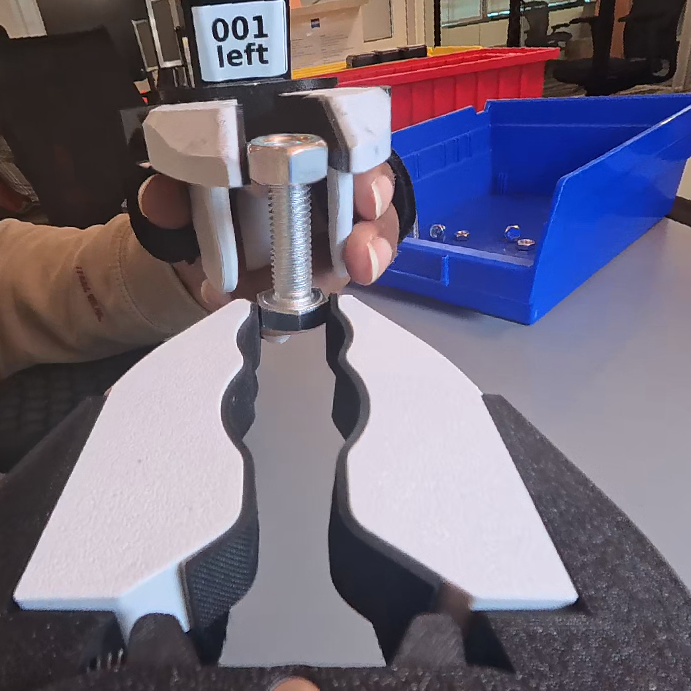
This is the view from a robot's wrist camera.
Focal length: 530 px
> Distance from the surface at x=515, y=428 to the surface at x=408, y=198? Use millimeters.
About 141 mm
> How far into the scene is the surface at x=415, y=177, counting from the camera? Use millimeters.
About 550 mm
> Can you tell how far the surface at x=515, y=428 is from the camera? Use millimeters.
About 91 mm
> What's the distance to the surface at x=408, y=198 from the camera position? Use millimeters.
About 213 mm
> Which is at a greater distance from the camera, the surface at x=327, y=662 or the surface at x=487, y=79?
The surface at x=487, y=79
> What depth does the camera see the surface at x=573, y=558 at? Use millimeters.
About 71 mm
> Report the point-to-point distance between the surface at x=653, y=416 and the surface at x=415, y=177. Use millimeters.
About 343 mm
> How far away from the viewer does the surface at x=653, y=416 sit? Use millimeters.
About 291 mm
